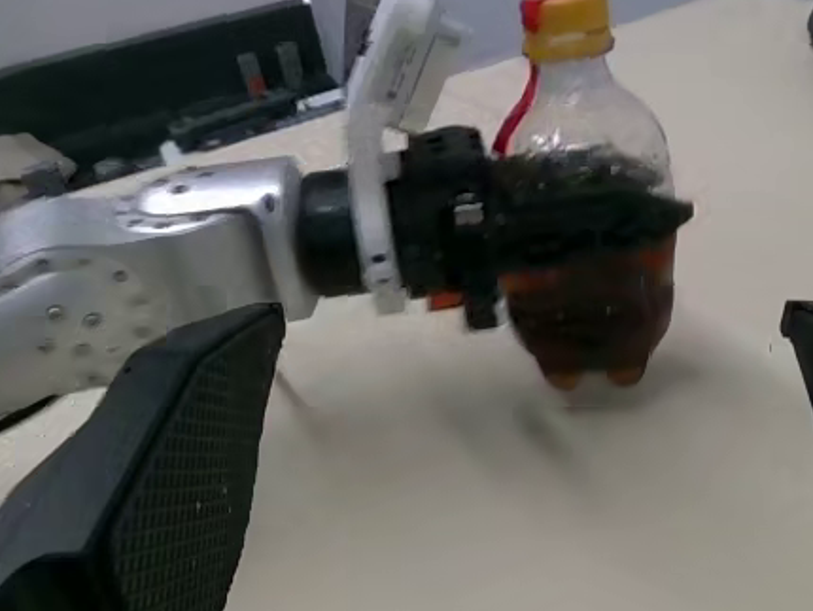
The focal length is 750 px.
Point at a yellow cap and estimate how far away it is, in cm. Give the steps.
Position in the image: (568, 23)
Endpoints: (525, 27), (609, 17)
Size in pixels = √((609 - 525)² + (27 - 17)²) = 85 px
Real size ≈ 2.9 cm
Distance = focal length · real size / size in pixels = 750 · 2.9 / 85 = 25.6 cm
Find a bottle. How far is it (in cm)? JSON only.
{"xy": [592, 313], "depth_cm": 26.6}
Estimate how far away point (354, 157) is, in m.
0.236
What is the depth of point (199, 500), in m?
0.072
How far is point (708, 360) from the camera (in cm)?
31.6
